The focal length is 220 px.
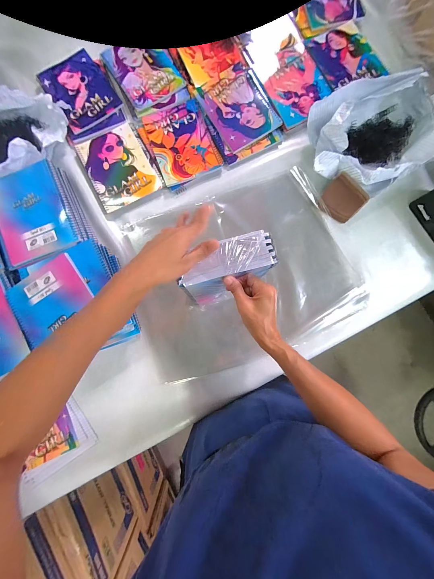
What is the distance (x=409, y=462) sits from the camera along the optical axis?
10.40 inches

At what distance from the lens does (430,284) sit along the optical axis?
54.0 centimetres

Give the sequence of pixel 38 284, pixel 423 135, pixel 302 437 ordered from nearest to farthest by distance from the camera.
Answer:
pixel 302 437 → pixel 38 284 → pixel 423 135

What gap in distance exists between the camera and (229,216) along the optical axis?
0.56 meters

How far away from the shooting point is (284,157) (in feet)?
1.85

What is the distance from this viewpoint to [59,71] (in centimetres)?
58.9

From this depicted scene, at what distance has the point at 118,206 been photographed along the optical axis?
0.55 m

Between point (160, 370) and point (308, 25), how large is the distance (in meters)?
0.98

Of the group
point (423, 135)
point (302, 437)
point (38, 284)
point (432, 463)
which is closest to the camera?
point (302, 437)

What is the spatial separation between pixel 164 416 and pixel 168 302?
253 millimetres

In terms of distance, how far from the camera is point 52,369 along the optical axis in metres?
0.21

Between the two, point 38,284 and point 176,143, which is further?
point 176,143

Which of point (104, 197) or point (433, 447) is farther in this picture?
point (433, 447)

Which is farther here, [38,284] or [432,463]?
[432,463]

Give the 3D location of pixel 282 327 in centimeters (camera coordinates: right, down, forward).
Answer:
(15.1, 8.9, 52.0)

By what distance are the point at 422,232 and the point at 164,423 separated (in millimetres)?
756

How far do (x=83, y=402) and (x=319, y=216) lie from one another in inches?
27.66

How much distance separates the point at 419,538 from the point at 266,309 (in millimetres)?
235

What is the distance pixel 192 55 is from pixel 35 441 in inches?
33.93

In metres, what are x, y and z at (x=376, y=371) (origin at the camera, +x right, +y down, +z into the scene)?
(0.971, 0.497, 1.365)

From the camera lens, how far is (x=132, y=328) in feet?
1.65

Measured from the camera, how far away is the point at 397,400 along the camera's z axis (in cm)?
133.5

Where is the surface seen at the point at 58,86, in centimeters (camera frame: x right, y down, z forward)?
(-41.4, -53.0, 58.4)
